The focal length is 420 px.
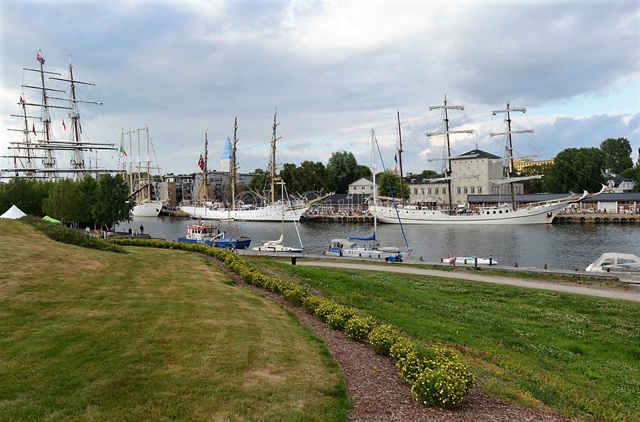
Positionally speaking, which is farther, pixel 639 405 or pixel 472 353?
pixel 472 353

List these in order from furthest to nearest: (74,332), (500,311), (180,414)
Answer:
1. (500,311)
2. (74,332)
3. (180,414)

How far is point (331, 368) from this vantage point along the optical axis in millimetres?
9805

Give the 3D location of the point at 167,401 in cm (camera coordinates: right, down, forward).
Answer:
(-274, 340, 751)

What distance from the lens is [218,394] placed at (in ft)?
25.9

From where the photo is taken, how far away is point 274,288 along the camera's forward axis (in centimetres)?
1891

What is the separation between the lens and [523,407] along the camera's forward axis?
8.38 metres

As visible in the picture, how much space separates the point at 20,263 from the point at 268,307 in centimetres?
967

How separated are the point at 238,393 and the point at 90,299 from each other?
8157 millimetres

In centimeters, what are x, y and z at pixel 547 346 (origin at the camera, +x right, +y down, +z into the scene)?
(779, 465, 1439)

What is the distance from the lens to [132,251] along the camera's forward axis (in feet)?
92.0

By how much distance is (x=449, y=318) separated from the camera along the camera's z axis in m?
17.3

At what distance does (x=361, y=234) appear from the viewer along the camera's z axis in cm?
7731

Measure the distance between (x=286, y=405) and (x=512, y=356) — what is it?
8.64 m

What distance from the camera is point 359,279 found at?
23.7 meters

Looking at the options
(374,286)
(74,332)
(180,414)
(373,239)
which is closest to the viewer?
(180,414)

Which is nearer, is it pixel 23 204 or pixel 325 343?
pixel 325 343

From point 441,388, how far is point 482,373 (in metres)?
3.13

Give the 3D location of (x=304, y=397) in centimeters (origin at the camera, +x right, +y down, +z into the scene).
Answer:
(-31, 361, 816)

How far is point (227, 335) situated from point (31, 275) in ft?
28.7

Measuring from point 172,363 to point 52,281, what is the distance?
8.61 meters

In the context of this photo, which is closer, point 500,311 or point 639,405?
point 639,405

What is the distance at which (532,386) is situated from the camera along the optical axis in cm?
1012
